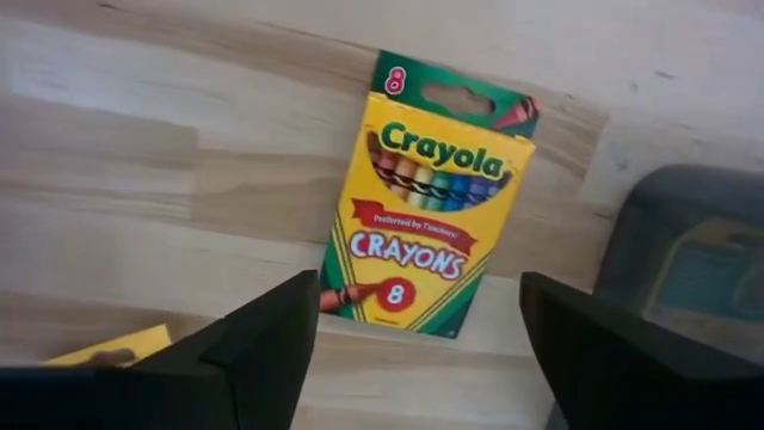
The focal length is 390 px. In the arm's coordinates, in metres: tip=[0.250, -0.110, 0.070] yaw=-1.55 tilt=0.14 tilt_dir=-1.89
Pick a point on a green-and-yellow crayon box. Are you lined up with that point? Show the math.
Green-and-yellow crayon box: pixel (438, 161)
Spot straight below the gripper: (389, 204)
Error right in the picture ≈ 0.021 m
Error up in the picture ≈ 0.018 m
Picture right, in the arm's axes = (cos(yaw), sin(yaw)) = (cos(-1.55), sin(-1.55)) = (0.021, -1.000)
Picture up, in the arm's axes = (-sin(yaw), cos(yaw)) = (1.000, 0.021)
Move = error right · picture right + error up · picture up = 0.021 · (0.021, -1.000) + 0.018 · (1.000, 0.021) = (0.018, -0.021) m
Goal = tip + move = (0.250, -0.110) + (0.018, -0.021) = (0.268, -0.131) m
Length of the move = √(0.018² + (-0.021)²) = 0.028 m
Lined up (within 0.02 m)? 0.028 ≥ 0.02, so no
